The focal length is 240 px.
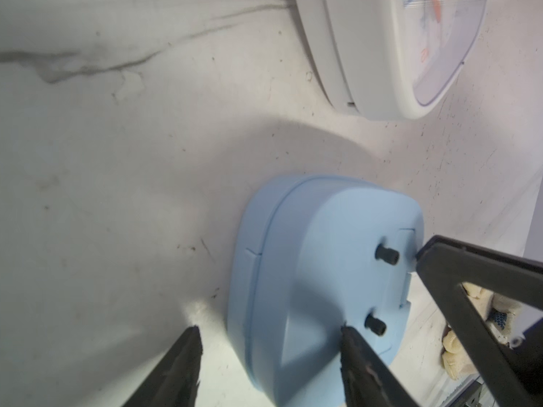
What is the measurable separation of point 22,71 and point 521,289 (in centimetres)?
17.0

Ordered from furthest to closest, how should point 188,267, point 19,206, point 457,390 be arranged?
point 457,390, point 188,267, point 19,206

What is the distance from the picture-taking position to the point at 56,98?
6.7cm

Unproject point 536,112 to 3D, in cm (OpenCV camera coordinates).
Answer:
(40.1, -12.8, 36.3)

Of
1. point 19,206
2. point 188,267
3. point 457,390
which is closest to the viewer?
point 19,206

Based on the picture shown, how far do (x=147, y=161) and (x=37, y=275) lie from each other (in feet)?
0.144

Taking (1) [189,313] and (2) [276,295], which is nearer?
(2) [276,295]

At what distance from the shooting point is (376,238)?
3.87 inches

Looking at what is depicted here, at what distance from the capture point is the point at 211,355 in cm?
11.0

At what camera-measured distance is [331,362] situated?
0.311ft

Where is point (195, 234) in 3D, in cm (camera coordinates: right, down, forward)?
(-3.0, 1.1, 9.6)

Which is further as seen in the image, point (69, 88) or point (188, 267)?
point (188, 267)

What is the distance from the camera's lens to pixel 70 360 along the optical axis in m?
0.080

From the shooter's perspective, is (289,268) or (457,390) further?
(457,390)

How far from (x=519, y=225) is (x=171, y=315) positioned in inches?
23.35

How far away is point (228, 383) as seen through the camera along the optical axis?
118 millimetres

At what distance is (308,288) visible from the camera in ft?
0.265

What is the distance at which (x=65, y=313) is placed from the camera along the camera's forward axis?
0.253ft

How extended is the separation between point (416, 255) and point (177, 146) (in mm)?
117

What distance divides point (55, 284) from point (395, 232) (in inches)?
4.89

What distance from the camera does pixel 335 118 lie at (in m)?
0.127

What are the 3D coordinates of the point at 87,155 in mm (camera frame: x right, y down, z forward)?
(-55, -14, 73)

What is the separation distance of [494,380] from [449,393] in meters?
0.356
